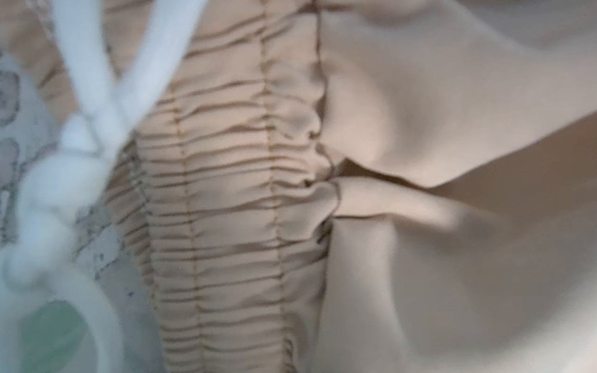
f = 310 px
Need depth of the point at column 215, row 235 from the camera.
A. 7in
B. 4in
C. 3in
C
Need depth of the point at column 253, row 272 from the camera.
A. 2in
B. 3in
B
Need depth of the point at column 429, row 201 from the camera.
A. 3in
B. 28in
C. 6in
D. 13in
A
Checking: how far is the point at column 215, row 235 from the point at column 179, row 118?
A. 4in
B. 3in
C. 2in
D. 1in
D
Between the point at column 61, row 341 and the point at column 452, row 94, what's the distance?
A. 4in
B. 2in
A
